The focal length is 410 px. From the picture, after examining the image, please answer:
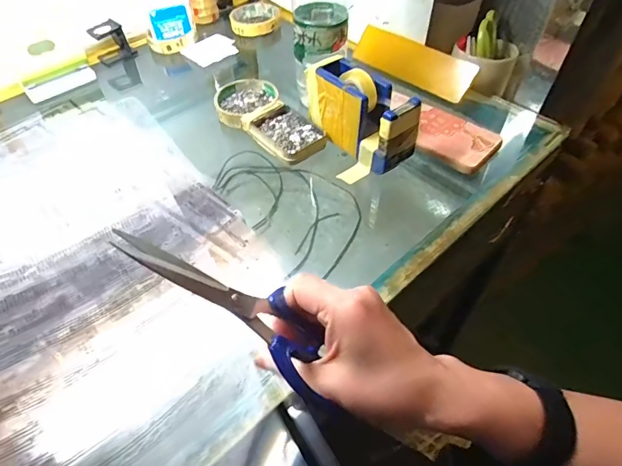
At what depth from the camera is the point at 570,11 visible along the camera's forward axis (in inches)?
18.23

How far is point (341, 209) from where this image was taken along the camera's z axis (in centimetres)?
66.8

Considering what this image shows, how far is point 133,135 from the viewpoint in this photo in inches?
21.17

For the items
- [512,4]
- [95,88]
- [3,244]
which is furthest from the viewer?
[95,88]

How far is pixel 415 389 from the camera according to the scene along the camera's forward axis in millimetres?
242

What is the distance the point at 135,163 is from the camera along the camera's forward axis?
19.61 inches

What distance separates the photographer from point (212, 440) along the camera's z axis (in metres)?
0.29

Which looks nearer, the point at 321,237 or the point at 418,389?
the point at 418,389

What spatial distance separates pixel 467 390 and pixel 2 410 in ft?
1.10

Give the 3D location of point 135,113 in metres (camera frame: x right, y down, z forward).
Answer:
(-0.247, -0.168, 0.568)

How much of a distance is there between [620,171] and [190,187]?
3.810 ft

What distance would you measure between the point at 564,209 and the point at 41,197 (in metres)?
1.45

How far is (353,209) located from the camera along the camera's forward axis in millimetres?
670

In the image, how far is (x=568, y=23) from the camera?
470 millimetres

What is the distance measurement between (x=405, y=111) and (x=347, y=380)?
0.901 ft

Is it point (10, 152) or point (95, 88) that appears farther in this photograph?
point (95, 88)

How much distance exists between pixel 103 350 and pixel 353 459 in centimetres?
24.8

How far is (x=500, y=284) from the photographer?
1.23m

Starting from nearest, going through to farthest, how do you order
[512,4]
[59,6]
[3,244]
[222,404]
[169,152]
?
[222,404]
[3,244]
[169,152]
[512,4]
[59,6]

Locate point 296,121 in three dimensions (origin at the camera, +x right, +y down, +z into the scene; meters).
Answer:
(-0.018, -0.141, 0.521)

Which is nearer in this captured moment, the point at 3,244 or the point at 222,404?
the point at 222,404

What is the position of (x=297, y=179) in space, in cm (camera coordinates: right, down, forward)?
(-2.4, -9.0, 70.3)
